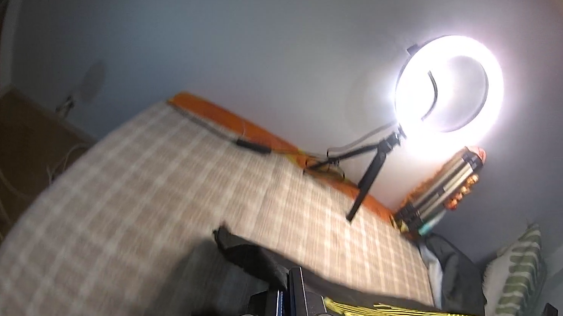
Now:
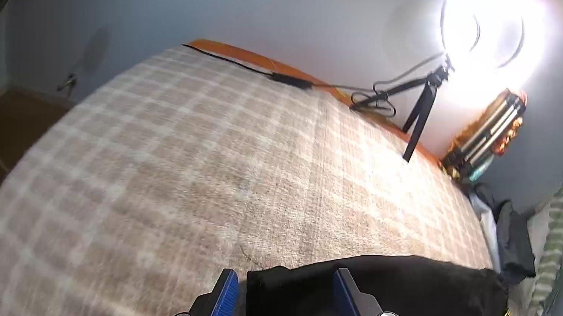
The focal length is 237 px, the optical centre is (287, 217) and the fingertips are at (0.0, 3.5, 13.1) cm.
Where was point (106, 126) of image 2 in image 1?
[101, 190]
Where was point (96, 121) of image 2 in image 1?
[94, 183]
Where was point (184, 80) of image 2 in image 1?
[162, 149]
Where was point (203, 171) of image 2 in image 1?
[170, 238]
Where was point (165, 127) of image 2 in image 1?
[144, 197]
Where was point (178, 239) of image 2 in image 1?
[152, 284]
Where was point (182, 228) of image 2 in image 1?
[154, 278]
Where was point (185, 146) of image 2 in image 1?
[158, 216]
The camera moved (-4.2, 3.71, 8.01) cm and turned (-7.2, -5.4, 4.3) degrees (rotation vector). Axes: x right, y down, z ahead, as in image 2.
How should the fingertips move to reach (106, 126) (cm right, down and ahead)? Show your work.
In image 1: (101, 190)
Lens distortion: too large to triangulate
Estimated depth ≈ 15.4 cm
Right of the camera ≈ -16.3 cm
Down from the camera ≈ -8.1 cm
Offset = (right, down, depth) - fingertips = (-16.3, -8.1, 15.4) - (0.0, 3.5, 13.1) = (-16.3, -11.6, 2.3) cm
If I closed now, would that point be between the fingertips? no
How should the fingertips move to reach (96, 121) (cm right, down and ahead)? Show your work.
In image 1: (94, 183)
Lens distortion: too large to triangulate
Estimated depth ≈ 15.2 cm
Right of the camera ≈ -17.7 cm
Down from the camera ≈ -8.9 cm
Offset = (right, down, depth) - fingertips = (-17.7, -8.9, 15.2) - (0.0, 3.5, 13.1) = (-17.7, -12.4, 2.1) cm
If I closed now, would that point be between the fingertips? no
